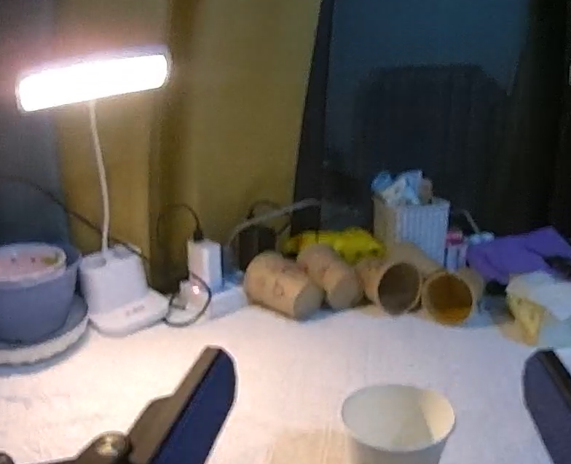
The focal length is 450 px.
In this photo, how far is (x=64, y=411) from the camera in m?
0.348

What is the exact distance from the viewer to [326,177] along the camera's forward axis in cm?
75.2

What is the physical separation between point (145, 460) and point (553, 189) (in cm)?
122.4

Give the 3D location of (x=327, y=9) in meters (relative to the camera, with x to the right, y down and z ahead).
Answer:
(0.055, -0.365, 0.669)

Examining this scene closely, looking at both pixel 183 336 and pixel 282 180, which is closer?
pixel 183 336

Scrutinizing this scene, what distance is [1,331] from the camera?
41.5 cm

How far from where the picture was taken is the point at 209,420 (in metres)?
0.099

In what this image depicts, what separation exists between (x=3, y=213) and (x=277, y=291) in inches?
15.01

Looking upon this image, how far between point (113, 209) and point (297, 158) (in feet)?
0.985

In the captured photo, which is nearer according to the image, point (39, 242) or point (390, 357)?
point (390, 357)

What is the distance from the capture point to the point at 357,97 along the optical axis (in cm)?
75.0

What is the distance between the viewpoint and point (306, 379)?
0.424 metres

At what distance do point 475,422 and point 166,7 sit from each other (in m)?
0.560

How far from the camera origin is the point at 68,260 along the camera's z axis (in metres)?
0.485

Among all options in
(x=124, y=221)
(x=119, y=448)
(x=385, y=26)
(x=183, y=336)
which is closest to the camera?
(x=119, y=448)

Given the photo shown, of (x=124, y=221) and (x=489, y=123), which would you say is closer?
(x=124, y=221)

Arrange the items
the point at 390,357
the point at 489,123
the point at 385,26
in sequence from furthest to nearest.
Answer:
the point at 489,123 → the point at 385,26 → the point at 390,357

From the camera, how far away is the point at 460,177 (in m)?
0.959

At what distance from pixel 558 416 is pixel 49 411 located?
0.404 metres

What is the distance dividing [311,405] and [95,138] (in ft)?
1.125

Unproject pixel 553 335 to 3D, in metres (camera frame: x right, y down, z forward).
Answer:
(0.301, 0.120, 0.432)

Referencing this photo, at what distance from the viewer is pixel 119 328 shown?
0.496 metres

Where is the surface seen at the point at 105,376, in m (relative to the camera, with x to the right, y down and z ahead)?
(-0.189, 0.142, 0.413)
